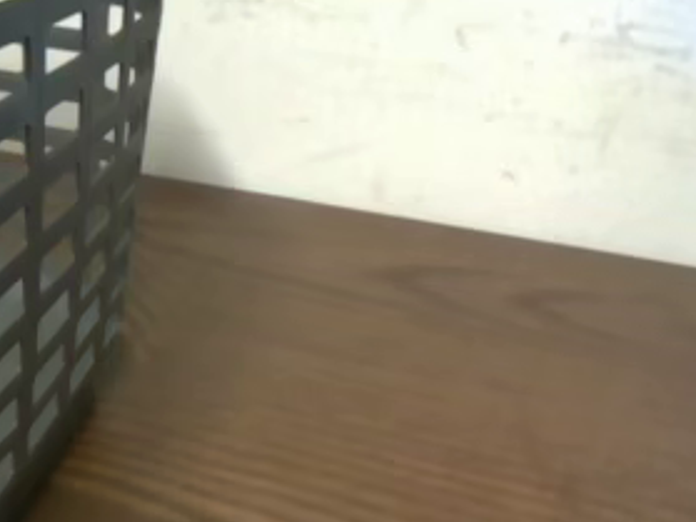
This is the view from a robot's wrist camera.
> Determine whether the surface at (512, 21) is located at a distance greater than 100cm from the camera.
nope
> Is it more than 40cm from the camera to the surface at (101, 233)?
nope
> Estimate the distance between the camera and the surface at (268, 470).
34.8cm
